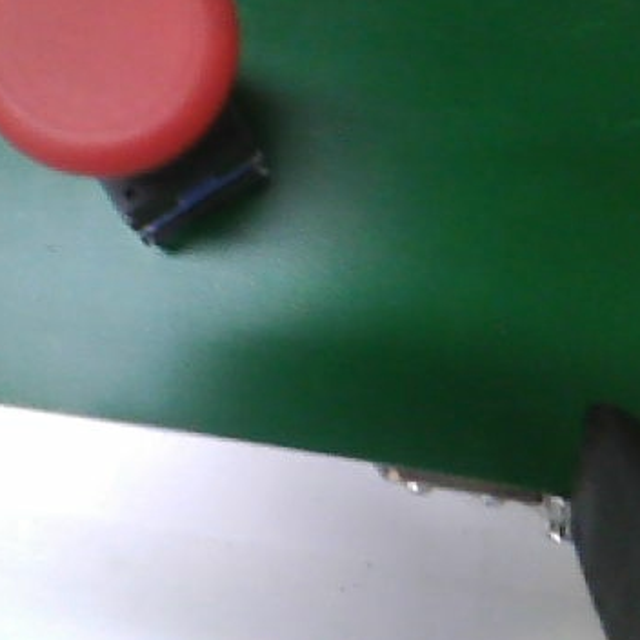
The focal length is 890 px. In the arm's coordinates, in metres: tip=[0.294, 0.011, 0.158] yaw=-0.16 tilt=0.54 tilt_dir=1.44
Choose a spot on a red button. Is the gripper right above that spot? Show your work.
Red button: at (100, 44)
Spot straight below the gripper: (301, 452)
Gap right in the picture: about -0.024 m
Gap up in the picture: about 0.057 m
Picture right, in the arm's axes = (cos(yaw), sin(yaw)) = (cos(-0.16), sin(-0.16)) = (0.987, -0.159)
Picture up, in the arm's axes = (-sin(yaw), cos(yaw)) = (0.159, 0.987)
Move = gap right * picture right + gap up * picture up = -0.024 * (0.987, -0.159) + 0.057 * (0.159, 0.987) = (-0.015, 0.060) m
Goal = tip + move = (0.294, 0.011) + (-0.015, 0.060) = (0.279, 0.071) m
Distance to move = sqrt((-0.015)^2 + 0.060^2) = 0.062 m
Lined up (within 0.02 m)? 0.062 >= 0.02, so no
